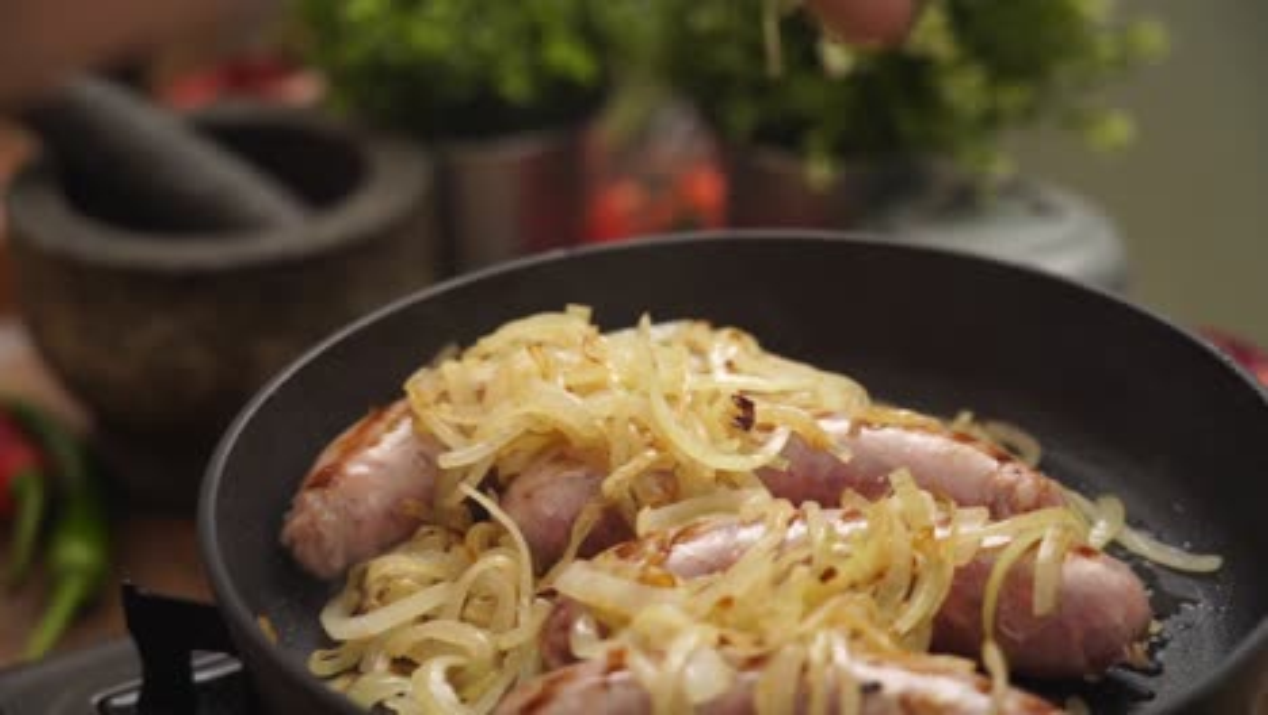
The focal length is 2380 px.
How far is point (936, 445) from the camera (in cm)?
61.4
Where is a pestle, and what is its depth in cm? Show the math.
Pixel: (158, 163)
Edges: (33, 106), (296, 223)
Span in pixels = √((296 - 33)² + (223 - 106)²) = 288 px
True span ≈ 10.4 cm
Depth = focal length · true span / span in pixels = 2380 · 10.4 / 288 = 85.9 cm
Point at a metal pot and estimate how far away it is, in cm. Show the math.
Pixel: (510, 196)
Edges: (442, 228), (581, 163)
Span in pixels = √((581 - 442)² + (228 - 163)²) = 153 px
True span ≈ 6.1 cm
Depth = focal length · true span / span in pixels = 2380 · 6.1 / 153 = 94.9 cm
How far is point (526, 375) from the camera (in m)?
0.626
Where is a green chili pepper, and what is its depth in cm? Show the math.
Pixel: (71, 567)
Edges: (39, 656), (96, 486)
Span in pixels = √((96 - 39)² + (656 - 486)²) = 179 px
True span ≈ 6.2 cm
Depth = focal length · true span / span in pixels = 2380 · 6.2 / 179 = 82.4 cm
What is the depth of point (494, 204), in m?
0.945
